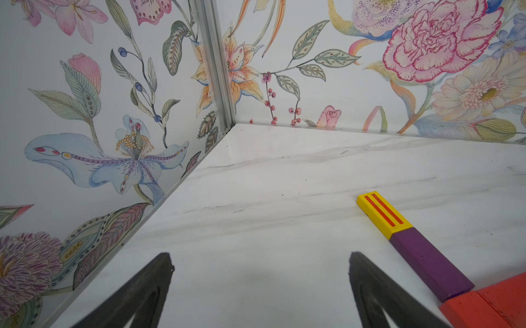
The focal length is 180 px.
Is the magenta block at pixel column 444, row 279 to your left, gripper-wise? no
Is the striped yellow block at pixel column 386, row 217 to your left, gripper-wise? no
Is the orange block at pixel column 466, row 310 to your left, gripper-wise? no
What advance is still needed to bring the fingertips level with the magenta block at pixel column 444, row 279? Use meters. 0.04 meters
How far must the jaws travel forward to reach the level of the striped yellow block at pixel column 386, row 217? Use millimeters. 102 millimeters
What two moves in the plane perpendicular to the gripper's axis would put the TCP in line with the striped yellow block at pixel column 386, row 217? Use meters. 0.15 meters right, 0.07 meters down
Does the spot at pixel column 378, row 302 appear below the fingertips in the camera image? yes
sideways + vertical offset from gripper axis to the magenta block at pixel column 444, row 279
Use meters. 0.16 meters right, 0.07 meters down
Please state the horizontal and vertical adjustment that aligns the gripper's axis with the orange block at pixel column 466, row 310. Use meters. 0.16 meters right, 0.08 meters down
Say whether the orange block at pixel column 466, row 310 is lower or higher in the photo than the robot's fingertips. lower
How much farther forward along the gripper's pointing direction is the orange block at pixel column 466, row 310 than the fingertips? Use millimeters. 16 millimeters
